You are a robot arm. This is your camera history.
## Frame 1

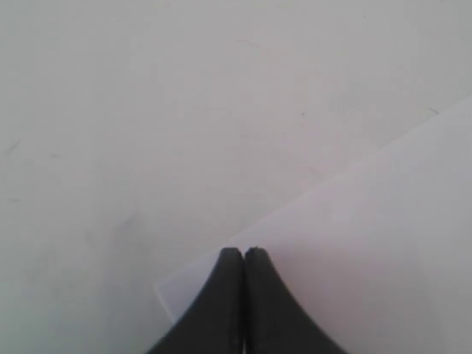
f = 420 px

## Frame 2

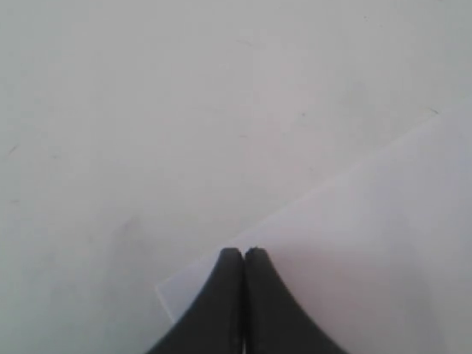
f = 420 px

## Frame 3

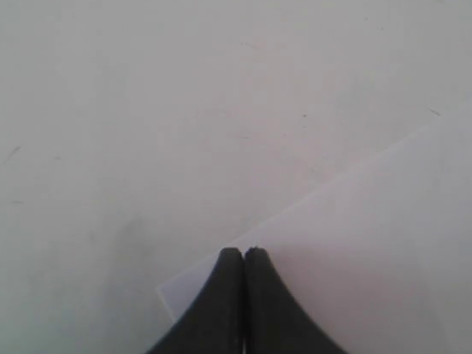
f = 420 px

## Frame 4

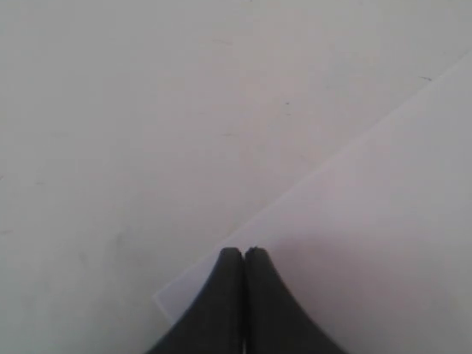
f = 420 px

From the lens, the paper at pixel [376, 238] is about 157 millimetres away.
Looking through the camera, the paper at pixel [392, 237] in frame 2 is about 171 millimetres away.
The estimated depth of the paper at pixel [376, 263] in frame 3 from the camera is 162 millimetres.
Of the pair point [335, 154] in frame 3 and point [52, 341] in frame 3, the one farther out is point [335, 154] in frame 3.
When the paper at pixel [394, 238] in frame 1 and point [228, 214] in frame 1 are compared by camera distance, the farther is the paper at pixel [394, 238] in frame 1.
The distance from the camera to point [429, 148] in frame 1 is 205 millimetres.
